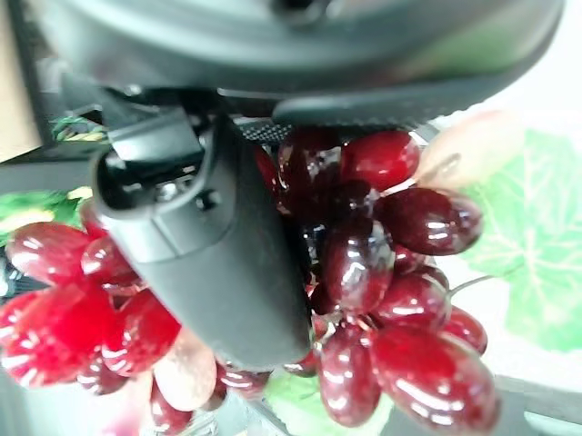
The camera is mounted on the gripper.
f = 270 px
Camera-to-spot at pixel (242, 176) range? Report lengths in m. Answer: 0.061
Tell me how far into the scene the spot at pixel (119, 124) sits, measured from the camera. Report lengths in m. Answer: 0.054
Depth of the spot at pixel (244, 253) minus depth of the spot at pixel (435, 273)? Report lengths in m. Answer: -0.036
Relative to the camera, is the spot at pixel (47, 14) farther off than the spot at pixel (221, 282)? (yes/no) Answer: No
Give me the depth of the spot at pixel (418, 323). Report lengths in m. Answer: 0.091
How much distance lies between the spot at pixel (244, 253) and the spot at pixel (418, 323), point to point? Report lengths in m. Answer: 0.066
